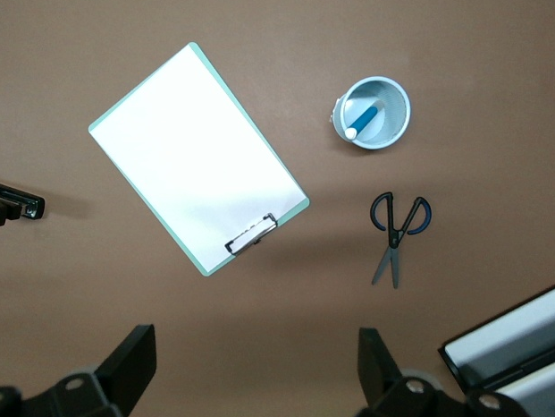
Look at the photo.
I'd like the distance from the camera to pixel column 475, row 326. Report lengths in cm. Return JSON.
Answer: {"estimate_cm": 58.6}
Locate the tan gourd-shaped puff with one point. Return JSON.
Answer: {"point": null}
Can you measure pixel column 449, row 102 to pixel column 137, row 104? Report lengths in cm. Return JSON.
Answer: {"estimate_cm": 48.5}
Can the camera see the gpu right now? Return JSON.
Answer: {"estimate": false}
